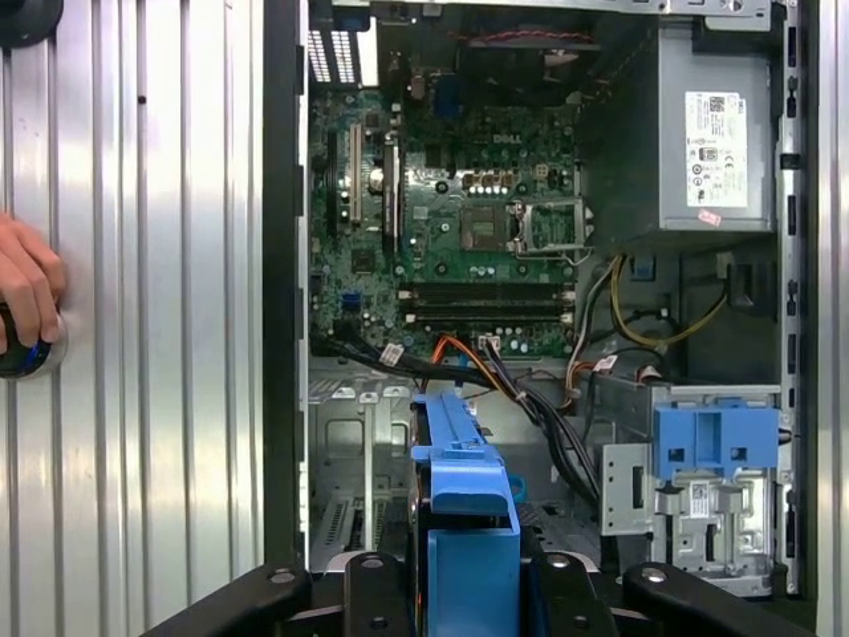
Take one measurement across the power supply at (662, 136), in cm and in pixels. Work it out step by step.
Real size ≈ 15.0 cm
Opposite edges: (588, 134), (772, 141)
Size in the image = √((772 - 588)² + (141 - 134)²) = 184 px
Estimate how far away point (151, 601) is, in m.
0.485
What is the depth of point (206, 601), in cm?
9.9
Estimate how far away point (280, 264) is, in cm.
32.0
